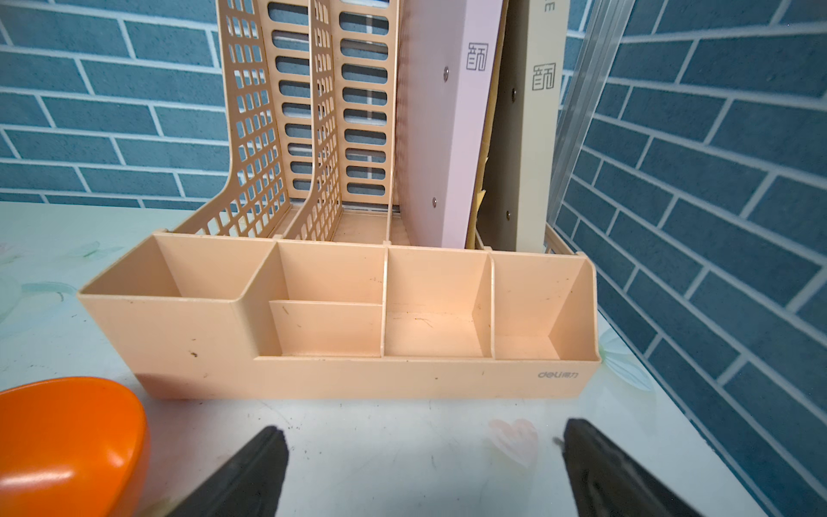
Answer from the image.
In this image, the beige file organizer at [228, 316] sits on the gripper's left.
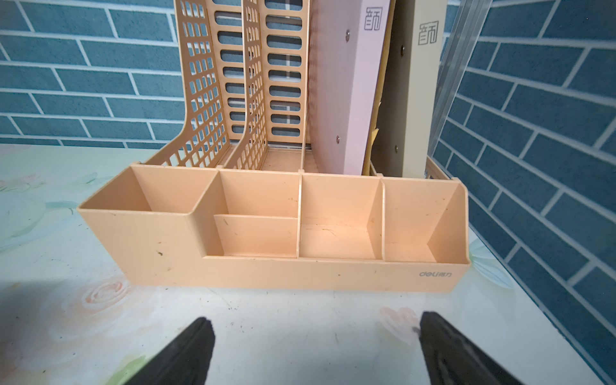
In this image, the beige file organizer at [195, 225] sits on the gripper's left.
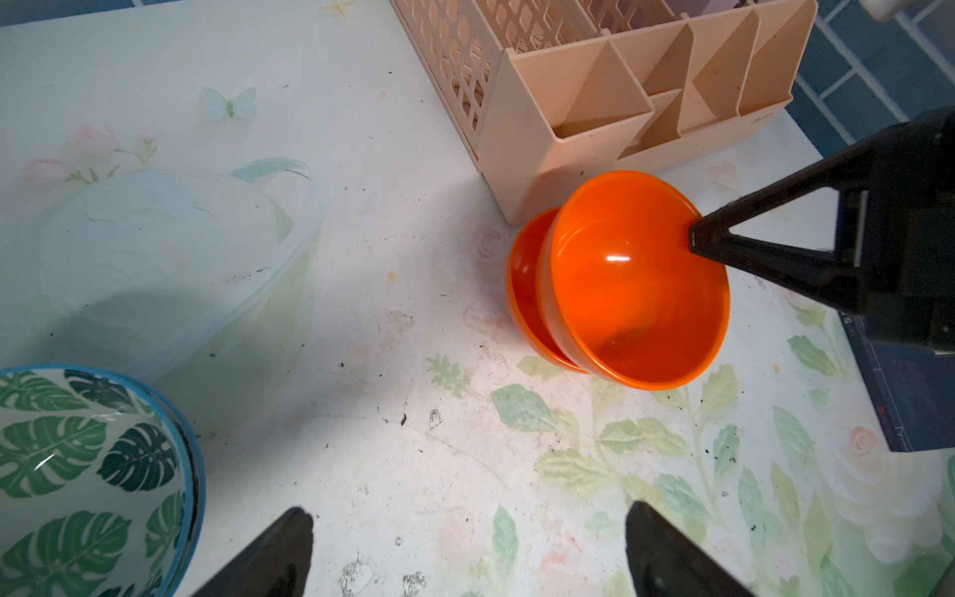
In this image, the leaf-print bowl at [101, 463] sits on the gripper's left.
